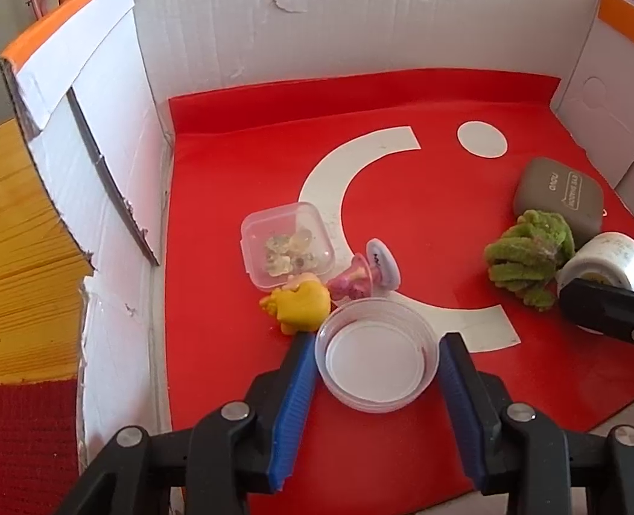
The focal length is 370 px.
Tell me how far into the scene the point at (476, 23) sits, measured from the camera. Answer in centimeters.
16.9

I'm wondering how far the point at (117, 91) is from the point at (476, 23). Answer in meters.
0.191

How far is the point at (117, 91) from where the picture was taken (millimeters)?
124

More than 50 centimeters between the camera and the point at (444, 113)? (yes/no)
No.

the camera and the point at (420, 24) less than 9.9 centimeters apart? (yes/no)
No.

